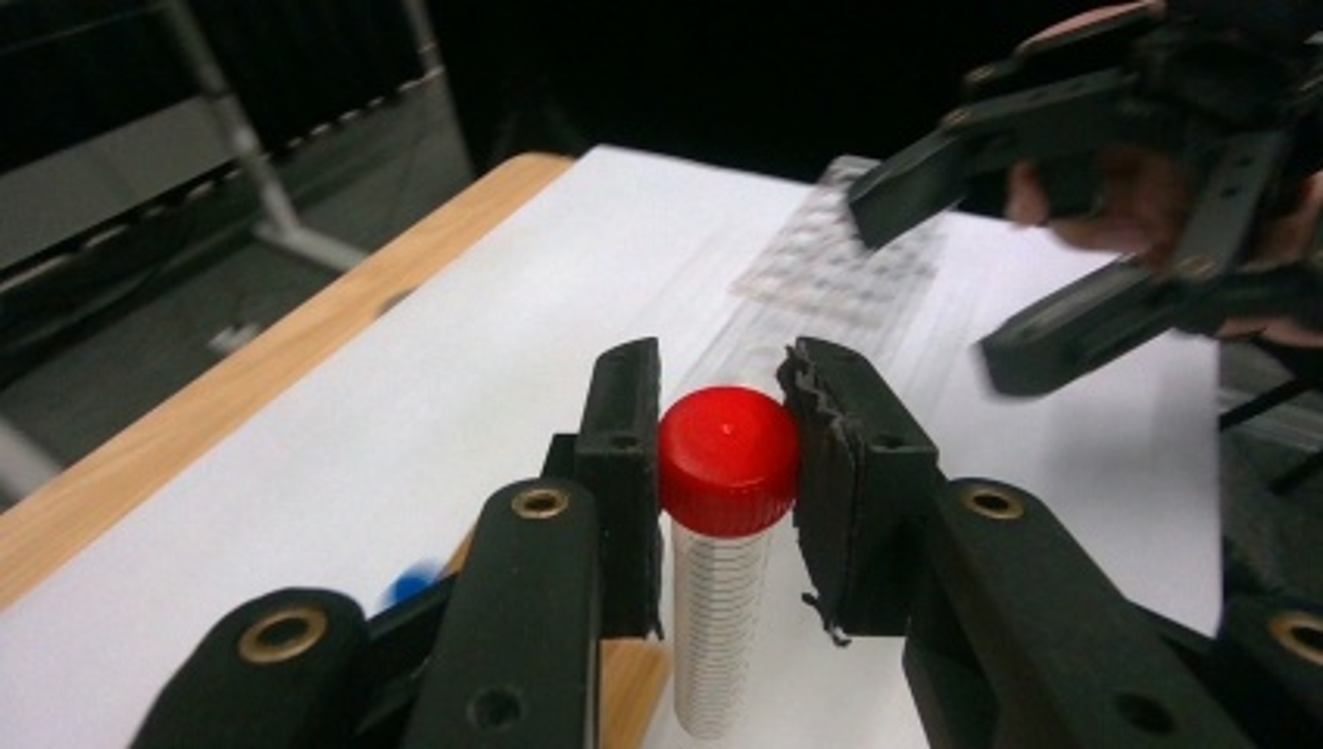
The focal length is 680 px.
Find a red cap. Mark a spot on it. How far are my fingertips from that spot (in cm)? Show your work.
Where the fingertips would meet: at (723, 414), depth ≈ 11.2 cm
Red cap: at (728, 435), depth ≈ 9.5 cm
Ahead = object depth - fingertip depth = 9.5 - 11.2 = -1.7 cm
Right of the fingertips ≈ -0.1 cm
Down from the fingertips ≈ 0.2 cm
Distance = √(ahead² + right² + down²) = √((-1.7)² + (-0.1)² + 0.2²) = 1.7 cm
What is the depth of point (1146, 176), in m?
0.22
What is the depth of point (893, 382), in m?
0.40
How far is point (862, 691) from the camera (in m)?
0.27
